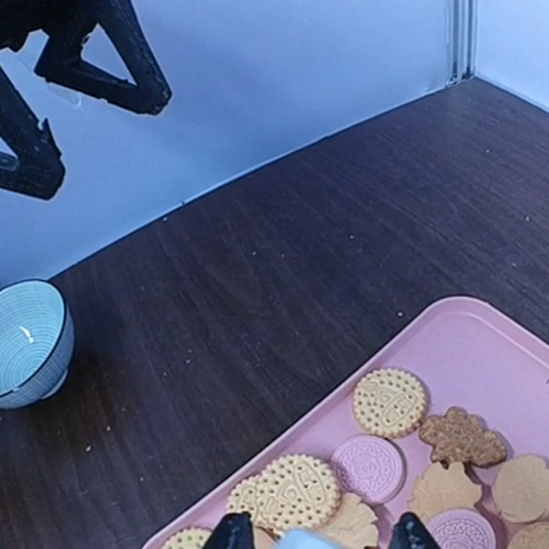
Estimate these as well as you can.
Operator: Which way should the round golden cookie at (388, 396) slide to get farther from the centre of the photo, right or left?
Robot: Right.
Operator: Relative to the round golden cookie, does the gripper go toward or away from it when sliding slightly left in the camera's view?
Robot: Away from.
